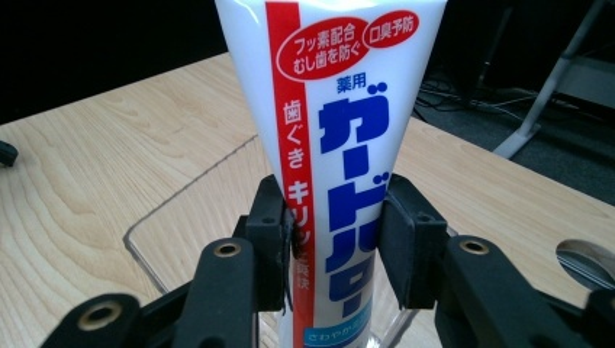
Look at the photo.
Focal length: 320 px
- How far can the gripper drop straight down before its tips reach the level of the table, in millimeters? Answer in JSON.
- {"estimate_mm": 133}
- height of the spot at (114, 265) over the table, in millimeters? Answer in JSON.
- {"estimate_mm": 0}
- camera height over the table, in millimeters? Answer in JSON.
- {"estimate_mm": 215}
